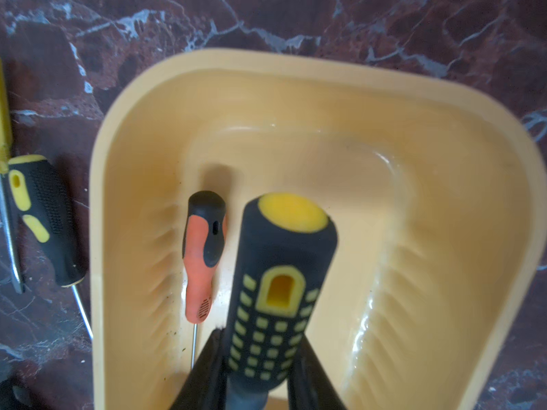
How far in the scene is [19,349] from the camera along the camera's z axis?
0.180m

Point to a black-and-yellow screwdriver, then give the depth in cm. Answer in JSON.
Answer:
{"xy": [276, 284], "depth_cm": 5.5}

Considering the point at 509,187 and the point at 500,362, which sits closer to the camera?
the point at 509,187

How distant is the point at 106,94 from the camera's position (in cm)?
13.7

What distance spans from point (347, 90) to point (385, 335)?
0.468 ft

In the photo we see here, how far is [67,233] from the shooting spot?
0.474 feet

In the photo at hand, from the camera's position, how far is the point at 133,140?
0.090m

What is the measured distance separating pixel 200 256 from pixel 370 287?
0.370 feet

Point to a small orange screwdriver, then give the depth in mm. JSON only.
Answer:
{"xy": [201, 255], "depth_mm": 130}

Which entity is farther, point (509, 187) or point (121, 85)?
point (121, 85)

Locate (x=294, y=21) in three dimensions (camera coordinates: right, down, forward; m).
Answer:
(0.011, -0.095, 0.130)

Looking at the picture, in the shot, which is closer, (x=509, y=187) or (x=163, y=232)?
(x=509, y=187)

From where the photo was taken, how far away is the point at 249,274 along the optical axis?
0.056 metres

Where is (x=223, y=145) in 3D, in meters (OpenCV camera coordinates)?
(-0.032, -0.034, 0.139)

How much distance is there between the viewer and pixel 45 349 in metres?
0.179

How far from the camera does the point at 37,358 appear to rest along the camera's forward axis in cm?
18.2

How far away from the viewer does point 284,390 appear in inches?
7.15

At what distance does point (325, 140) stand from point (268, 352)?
0.358ft

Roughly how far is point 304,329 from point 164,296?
12.0 cm
